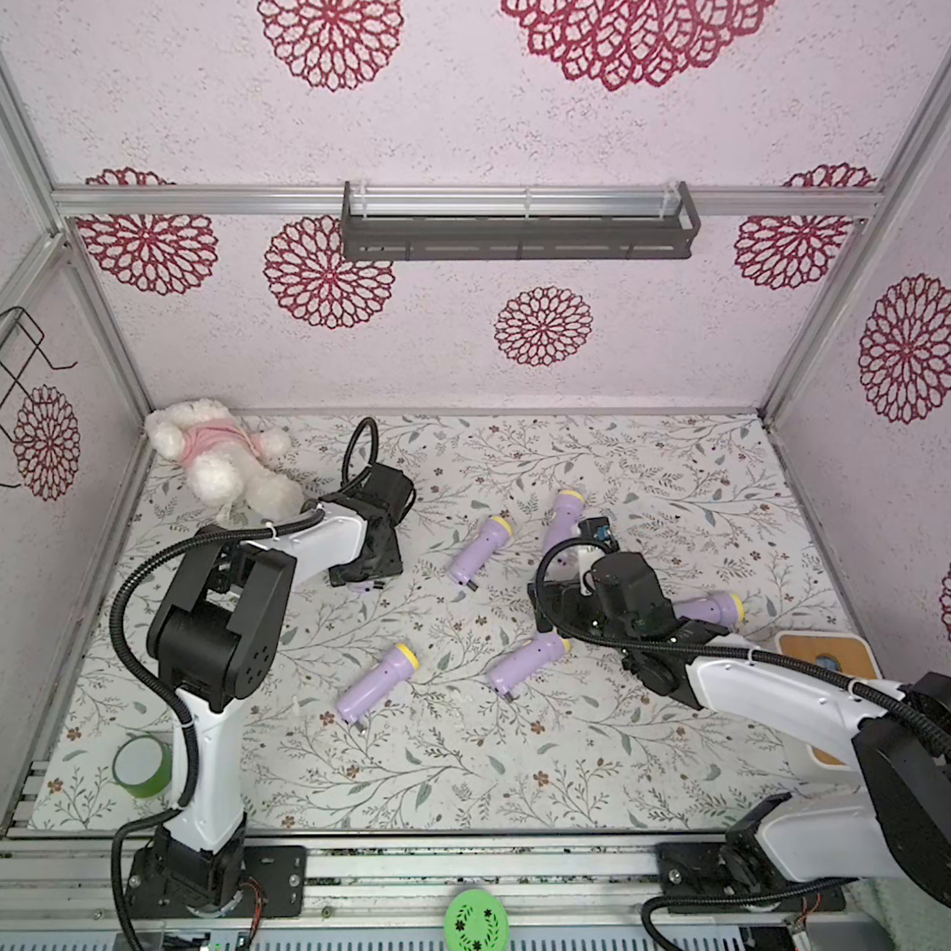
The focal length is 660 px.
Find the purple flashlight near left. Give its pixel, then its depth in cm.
(401, 662), 88.9 cm
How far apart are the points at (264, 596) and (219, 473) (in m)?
0.428
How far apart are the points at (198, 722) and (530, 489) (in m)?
0.696
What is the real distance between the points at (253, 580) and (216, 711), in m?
0.116
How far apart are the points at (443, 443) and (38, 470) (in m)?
0.635
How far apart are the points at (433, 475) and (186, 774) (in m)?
0.658
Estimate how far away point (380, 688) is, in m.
0.880
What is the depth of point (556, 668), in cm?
92.2
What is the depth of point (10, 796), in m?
0.859
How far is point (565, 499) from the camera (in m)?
1.075
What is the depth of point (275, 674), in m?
0.911
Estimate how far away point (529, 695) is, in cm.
89.5
